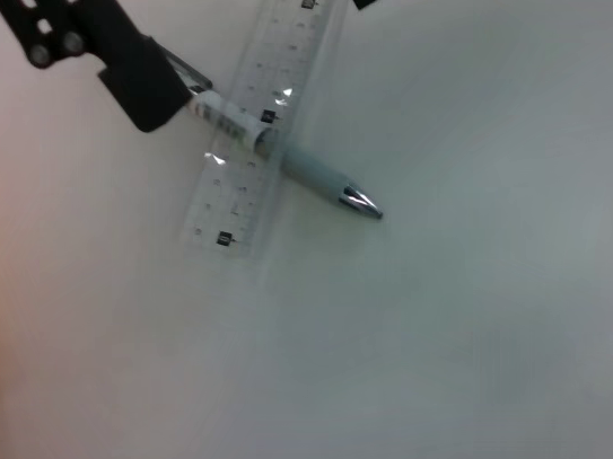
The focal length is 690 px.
1. From the camera's point of view, is point (611,311) more than 49 cm away? (yes/no)
No
2. Depth of point (105,162) from the viewer? Tell me briefly.
In camera coordinates, point (105,162) has a depth of 29.0 cm.
3. What is the distance between point (283,41) and point (611,311), measured point to point? Tell me briefly.
The distance separating point (283,41) and point (611,311) is roughly 15.6 cm.
4. depth from camera for point (184,247)
Tell me briefly.
The camera's distance to point (184,247) comes out to 27.3 cm.
5. What's the length of the vector from point (130,312) to point (58,167)? Tell me briefly.
distance from point (130,312) to point (58,167) is roughly 7.2 cm
6. Measure how far point (16,303) and point (184,247) are from each other. Tell me briefly.
distance from point (16,303) to point (184,247) is roughly 7.5 cm
7. distance from camera to point (58,167)? Use a full sentence.
In this image, the depth of point (58,167) is roughly 29.5 cm.
